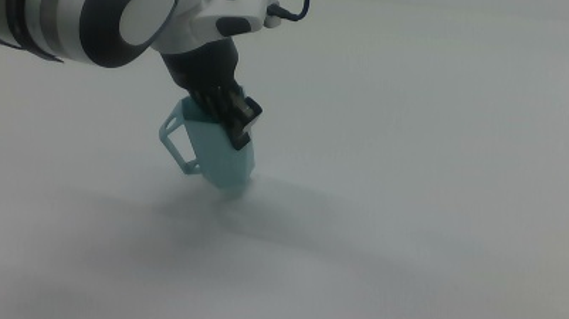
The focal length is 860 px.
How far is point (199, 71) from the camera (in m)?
0.859
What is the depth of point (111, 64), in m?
0.734
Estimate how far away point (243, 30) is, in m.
0.823
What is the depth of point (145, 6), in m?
0.729
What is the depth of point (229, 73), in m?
0.879
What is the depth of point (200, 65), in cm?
85.6
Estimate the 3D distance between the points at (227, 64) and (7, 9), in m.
0.230
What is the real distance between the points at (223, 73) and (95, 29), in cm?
19.8
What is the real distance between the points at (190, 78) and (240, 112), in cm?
6.4
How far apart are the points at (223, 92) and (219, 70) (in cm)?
2.9
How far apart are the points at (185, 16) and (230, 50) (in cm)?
8.6
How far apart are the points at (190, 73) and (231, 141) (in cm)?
14.1
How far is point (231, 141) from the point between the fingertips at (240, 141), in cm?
1.8
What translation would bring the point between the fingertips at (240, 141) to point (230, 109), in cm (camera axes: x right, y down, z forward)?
-0.8, -4.0, -5.6
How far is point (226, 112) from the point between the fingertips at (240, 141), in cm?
7.0
